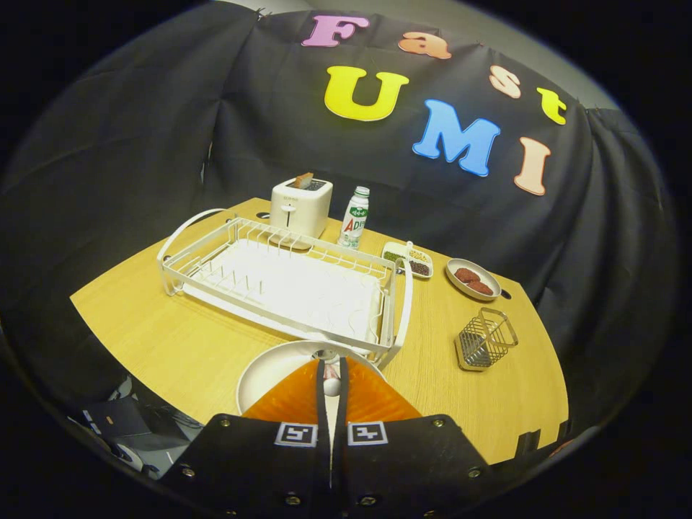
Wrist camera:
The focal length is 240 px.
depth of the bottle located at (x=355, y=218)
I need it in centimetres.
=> 56.4 cm
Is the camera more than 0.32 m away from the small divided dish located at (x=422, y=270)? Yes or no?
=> Yes
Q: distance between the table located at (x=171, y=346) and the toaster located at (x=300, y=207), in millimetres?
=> 405 mm
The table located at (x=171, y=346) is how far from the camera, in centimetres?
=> 25.6 cm
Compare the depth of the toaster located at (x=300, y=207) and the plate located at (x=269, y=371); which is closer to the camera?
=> The plate
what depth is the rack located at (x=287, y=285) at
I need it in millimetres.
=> 437 mm
